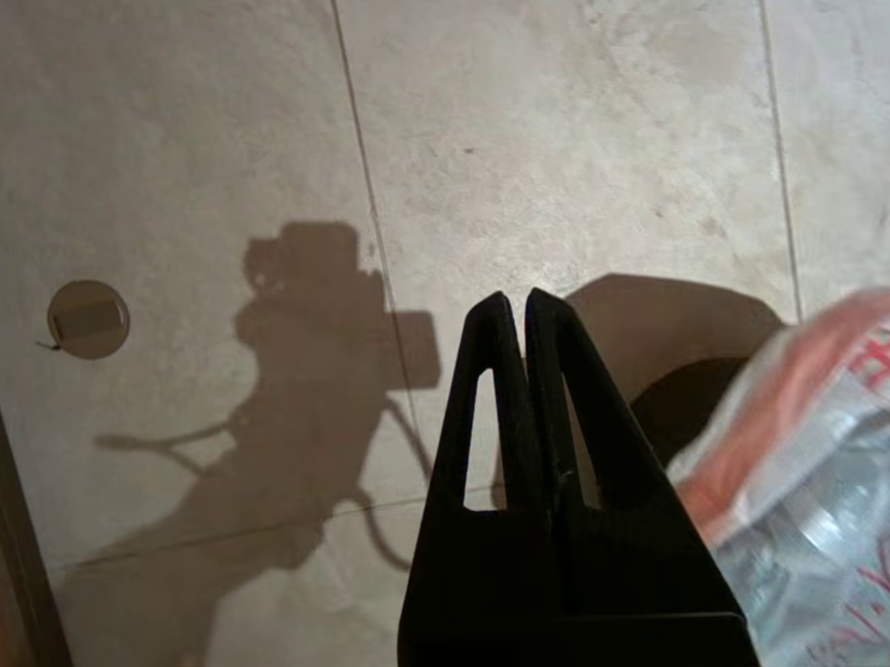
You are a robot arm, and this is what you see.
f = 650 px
Question: How much distance separates the camera from the round floor fitting at x=87, y=319? No need to be exact. Tell me briefly.
Answer: 19 inches or so.

Question: Can the hand, opened 6 inches, get around the round floor fitting at x=87, y=319? Yes or no?
Answer: yes

